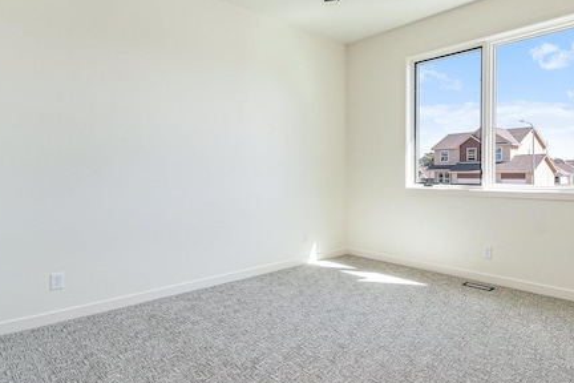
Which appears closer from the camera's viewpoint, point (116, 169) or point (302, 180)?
point (116, 169)

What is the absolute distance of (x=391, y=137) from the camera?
14.3ft

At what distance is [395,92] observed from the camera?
169 inches

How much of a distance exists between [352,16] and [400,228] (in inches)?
93.3

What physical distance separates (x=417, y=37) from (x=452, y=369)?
11.0 feet

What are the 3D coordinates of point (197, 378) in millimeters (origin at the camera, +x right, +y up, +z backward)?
(-453, -977, -2161)

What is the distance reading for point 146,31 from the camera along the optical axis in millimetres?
3363

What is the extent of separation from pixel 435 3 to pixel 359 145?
6.07 feet

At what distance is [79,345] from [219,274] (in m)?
1.38

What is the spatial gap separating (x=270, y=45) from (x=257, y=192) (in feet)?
5.16

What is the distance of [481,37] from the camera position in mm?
3398

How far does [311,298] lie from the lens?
3318mm

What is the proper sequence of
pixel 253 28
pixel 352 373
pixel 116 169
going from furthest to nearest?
pixel 253 28 → pixel 116 169 → pixel 352 373

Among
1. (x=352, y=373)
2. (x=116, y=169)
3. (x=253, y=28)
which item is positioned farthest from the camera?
(x=253, y=28)

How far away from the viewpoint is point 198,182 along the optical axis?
147 inches

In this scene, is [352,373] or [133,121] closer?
[352,373]

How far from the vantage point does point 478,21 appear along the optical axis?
11.2ft

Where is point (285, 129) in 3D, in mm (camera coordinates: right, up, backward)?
(-1, 694, -4307)

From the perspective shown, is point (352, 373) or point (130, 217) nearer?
point (352, 373)

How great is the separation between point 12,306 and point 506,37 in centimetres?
449

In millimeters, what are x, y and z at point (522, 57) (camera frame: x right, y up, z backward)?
(2183, 1236, -3234)

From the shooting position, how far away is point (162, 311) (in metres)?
3.19

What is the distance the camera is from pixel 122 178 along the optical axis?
3313 millimetres
